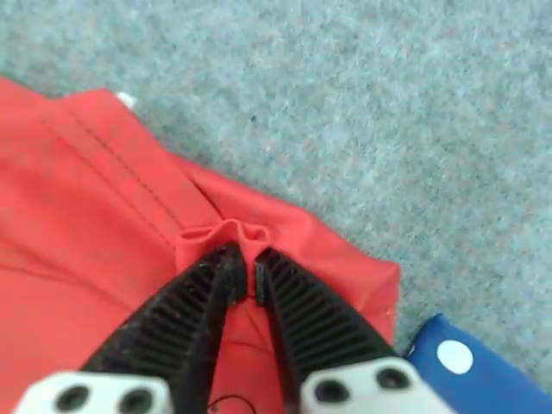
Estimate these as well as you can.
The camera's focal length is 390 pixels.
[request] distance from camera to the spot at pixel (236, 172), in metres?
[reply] 0.121
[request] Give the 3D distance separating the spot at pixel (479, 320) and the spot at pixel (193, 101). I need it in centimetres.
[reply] 13.2
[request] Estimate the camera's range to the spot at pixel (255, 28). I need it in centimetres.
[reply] 11.7
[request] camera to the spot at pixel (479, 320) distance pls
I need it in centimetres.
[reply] 15.1
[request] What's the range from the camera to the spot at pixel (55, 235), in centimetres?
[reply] 10.6
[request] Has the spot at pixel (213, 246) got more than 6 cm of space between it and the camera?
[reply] yes
